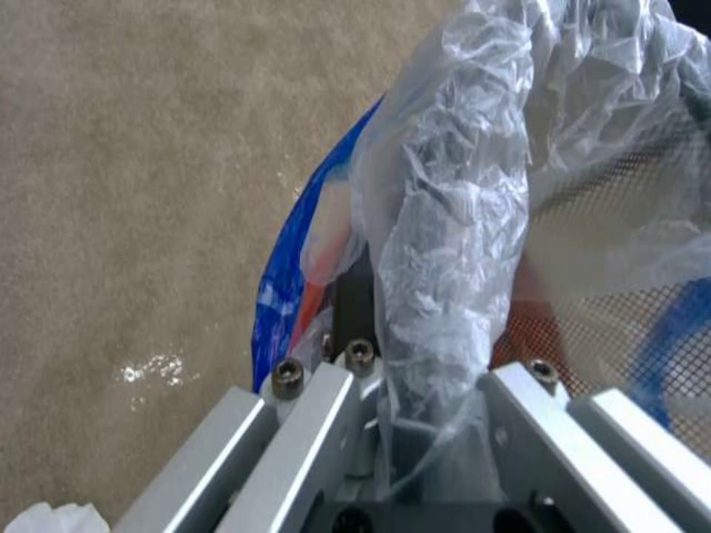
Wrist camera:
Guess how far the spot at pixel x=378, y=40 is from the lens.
834 mm
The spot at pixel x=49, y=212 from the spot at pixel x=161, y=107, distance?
185 mm
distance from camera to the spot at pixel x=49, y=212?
426 mm
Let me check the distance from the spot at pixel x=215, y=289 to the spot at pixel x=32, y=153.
246 mm
